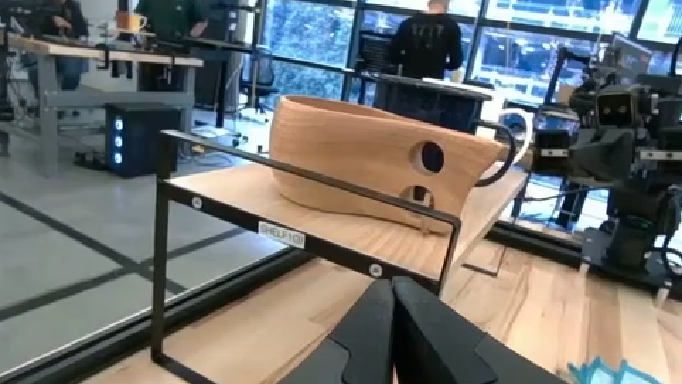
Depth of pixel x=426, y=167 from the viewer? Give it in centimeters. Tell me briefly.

Relative to the camera, pixel x=426, y=167 sits at a depth of 29.5 centimeters.

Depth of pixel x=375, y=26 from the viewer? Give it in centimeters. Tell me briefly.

Relative to the camera, pixel x=375, y=26 sits at a depth of 482.3 centimeters.

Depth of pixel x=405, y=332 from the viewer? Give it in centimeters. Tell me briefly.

Relative to the camera, pixel x=405, y=332 sits at a depth of 8.4 centimeters.

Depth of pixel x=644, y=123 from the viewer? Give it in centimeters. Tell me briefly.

Relative to the camera, pixel x=644, y=123 sits at a depth of 56.6 centimeters.

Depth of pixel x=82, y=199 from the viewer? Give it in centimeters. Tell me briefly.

Relative to the camera, pixel x=82, y=199 sits at a depth of 276.5 centimeters.

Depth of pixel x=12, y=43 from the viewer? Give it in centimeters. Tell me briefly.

Relative to the camera, pixel x=12, y=43 sits at a depth of 288.1 centimeters.

